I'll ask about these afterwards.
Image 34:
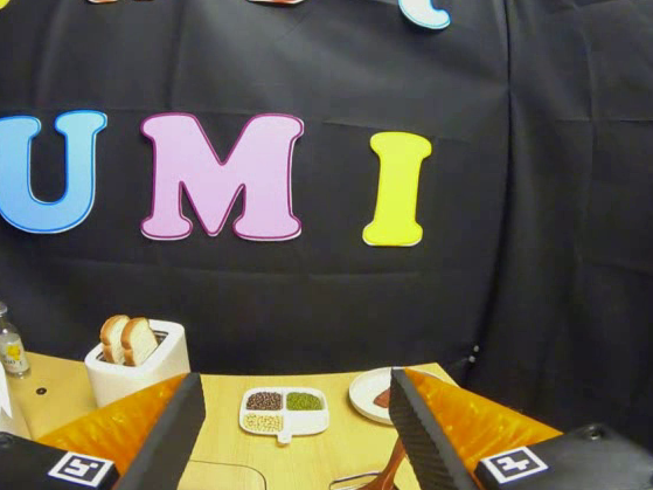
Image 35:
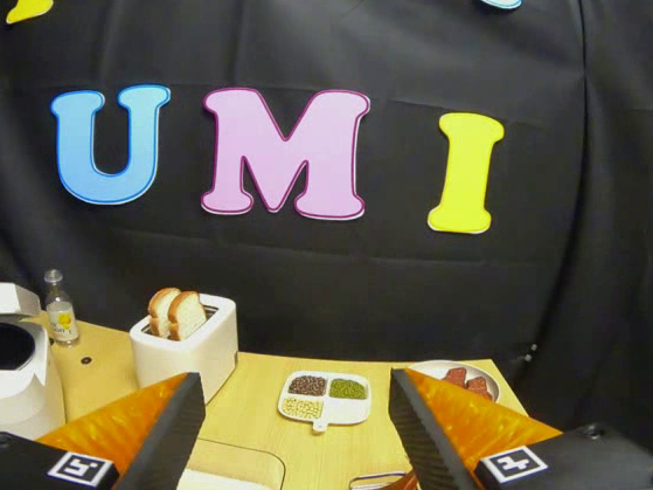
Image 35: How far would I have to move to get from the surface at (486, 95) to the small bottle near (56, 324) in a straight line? approx 110.5 centimetres
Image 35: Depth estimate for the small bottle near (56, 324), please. Roughly 63.5 centimetres.
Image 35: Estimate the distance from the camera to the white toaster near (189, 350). The depth is 52.2 centimetres.
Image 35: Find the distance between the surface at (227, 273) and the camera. 83.7 centimetres from the camera.
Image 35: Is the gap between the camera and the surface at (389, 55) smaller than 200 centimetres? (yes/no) yes
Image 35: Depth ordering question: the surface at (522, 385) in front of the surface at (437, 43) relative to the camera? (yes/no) no
